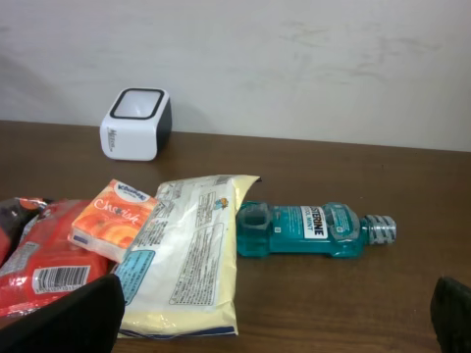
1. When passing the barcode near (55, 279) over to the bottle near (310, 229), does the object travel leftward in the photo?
No.
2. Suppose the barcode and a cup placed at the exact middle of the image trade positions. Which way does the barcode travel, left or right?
Right.
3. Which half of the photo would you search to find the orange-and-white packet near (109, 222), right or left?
Left.
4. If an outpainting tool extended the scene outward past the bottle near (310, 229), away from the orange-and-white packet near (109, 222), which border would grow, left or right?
Right.
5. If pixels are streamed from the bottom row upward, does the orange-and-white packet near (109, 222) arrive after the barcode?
Yes.
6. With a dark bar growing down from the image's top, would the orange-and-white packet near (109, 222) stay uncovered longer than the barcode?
No.
